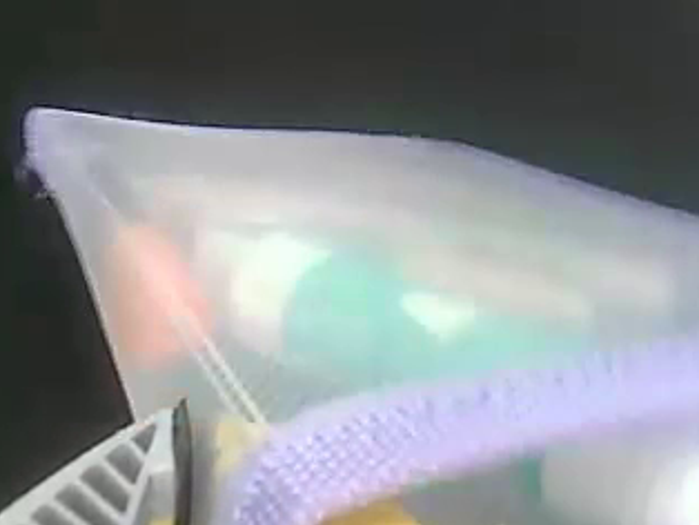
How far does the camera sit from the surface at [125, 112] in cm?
34.1 cm
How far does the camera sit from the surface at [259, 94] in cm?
36.1 cm
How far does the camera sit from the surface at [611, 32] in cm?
43.1 cm
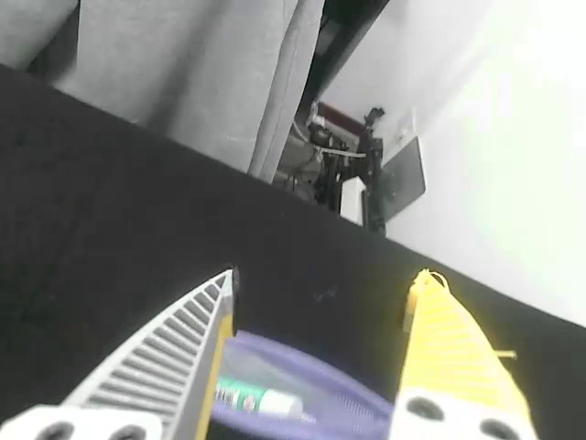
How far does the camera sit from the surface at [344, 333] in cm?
47.2 cm
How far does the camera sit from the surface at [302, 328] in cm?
45.0 cm
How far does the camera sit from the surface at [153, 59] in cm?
59.5 cm
